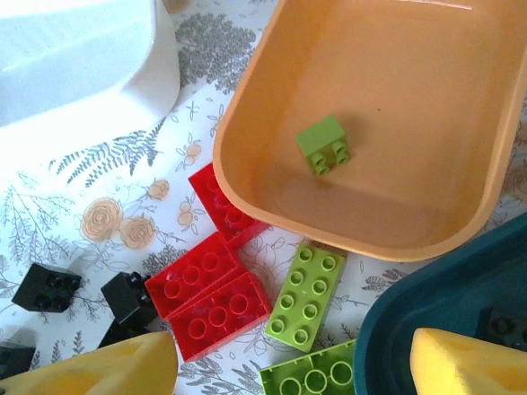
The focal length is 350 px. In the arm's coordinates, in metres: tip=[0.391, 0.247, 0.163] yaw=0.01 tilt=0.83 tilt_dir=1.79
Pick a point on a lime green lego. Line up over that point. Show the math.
Lime green lego: at (321, 143)
Spot straight below the gripper: (338, 349)
Offset right in the image ≈ -0.002 m
Offset up in the image ≈ 0.129 m
Image right, in the arm's axes = (cos(yaw), sin(yaw)) = (cos(0.01), sin(0.01)) = (1.000, 0.010)
Image up, in the arm's axes = (-sin(yaw), cos(yaw)) = (-0.010, 1.000)
Move = offset right × image right + offset up × image up = -0.002 × (1.000, 0.010) + 0.129 × (-0.010, 1.000) = (-0.003, 0.129) m
Target = tip + move = (0.391, 0.247) + (-0.003, 0.129) = (0.388, 0.376) m
Length of the move = √((-0.003)² + 0.129²) = 0.129 m
Lined up already (within 0.02 m)? 0.129 ≥ 0.02, so no
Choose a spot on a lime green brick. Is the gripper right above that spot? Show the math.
Lime green brick: at (308, 385)
Spot straight below the gripper: (338, 349)
Offset right in the image ≈ -0.019 m
Offset up in the image ≈ -0.020 m
Image right, in the arm's axes = (cos(yaw), sin(yaw)) = (cos(0.01), sin(0.01)) = (1.000, 0.010)
Image up, in the arm's axes = (-sin(yaw), cos(yaw)) = (-0.010, 1.000)
Move = offset right × image right + offset up × image up = -0.019 × (1.000, 0.010) + (-0.020) × (-0.010, 1.000) = (-0.019, -0.020) m
Target = tip + move = (0.391, 0.247) + (-0.019, -0.020) = (0.372, 0.227) m
Length of the move = √((-0.019)² + (-0.020)²) = 0.028 m
Lined up (within 0.02 m)? 0.028 ≥ 0.02, so no
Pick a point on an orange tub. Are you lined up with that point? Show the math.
Orange tub: at (422, 80)
Spot straight below the gripper: (338, 349)
Offset right in the image ≈ 0.076 m
Offset up in the image ≈ 0.193 m
Image right, in the arm's axes = (cos(yaw), sin(yaw)) = (cos(0.01), sin(0.01)) = (1.000, 0.010)
Image up, in the arm's axes = (-sin(yaw), cos(yaw)) = (-0.010, 1.000)
Move = offset right × image right + offset up × image up = 0.076 × (1.000, 0.010) + 0.193 × (-0.010, 1.000) = (0.074, 0.194) m
Target = tip + move = (0.391, 0.247) + (0.074, 0.194) = (0.465, 0.441) m
Length of the move = √(0.074² + 0.194²) = 0.208 m
Lined up (within 0.02 m)? 0.208 ≥ 0.02, so no
